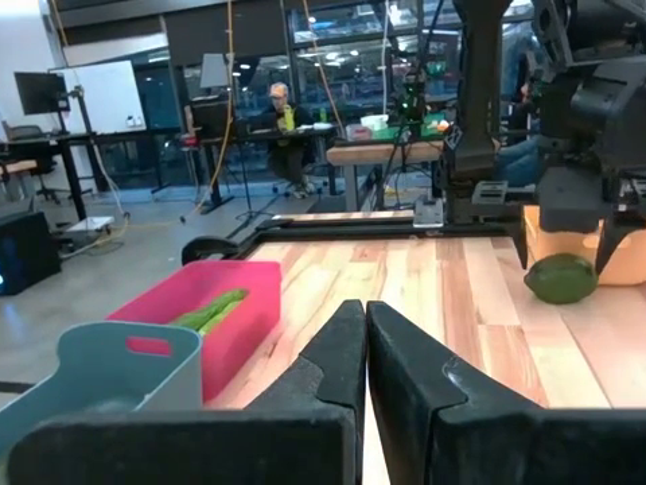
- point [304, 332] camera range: 0.5 metres
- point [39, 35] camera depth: 4.2 metres
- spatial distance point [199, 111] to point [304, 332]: 3.4 metres
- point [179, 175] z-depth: 4.5 metres
